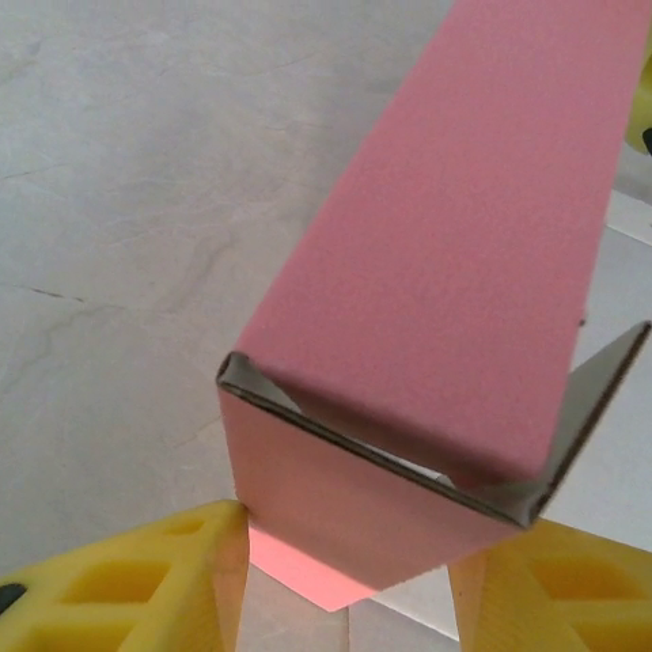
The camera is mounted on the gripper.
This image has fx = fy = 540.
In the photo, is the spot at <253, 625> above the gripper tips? no
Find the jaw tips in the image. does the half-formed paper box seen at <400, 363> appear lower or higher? higher
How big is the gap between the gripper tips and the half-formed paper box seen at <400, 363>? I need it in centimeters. 5.2 centimeters
